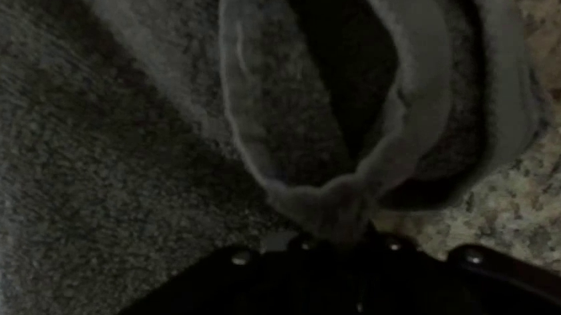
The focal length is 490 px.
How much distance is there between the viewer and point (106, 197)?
0.155 m

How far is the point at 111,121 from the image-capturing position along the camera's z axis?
0.152m

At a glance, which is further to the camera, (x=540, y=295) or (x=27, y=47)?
(x=27, y=47)

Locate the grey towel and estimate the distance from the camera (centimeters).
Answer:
[95,159], 15.3 centimeters

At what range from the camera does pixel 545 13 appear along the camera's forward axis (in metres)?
0.187

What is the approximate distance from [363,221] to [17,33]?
0.116 m

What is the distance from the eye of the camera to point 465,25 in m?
0.142

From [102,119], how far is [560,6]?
0.165 m

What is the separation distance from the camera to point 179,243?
0.530 ft

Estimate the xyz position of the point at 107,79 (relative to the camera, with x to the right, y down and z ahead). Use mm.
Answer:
(-54, -24, 151)

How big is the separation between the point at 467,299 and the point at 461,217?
11.6 cm

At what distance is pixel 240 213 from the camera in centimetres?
16.2

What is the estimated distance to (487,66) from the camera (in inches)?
5.63

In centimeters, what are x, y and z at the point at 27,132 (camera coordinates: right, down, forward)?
(-7.9, -0.8, 14.8)

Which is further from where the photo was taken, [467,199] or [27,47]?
[467,199]

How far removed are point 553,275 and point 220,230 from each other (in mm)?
94

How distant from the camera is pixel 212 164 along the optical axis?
0.520 ft

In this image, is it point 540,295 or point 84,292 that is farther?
point 84,292
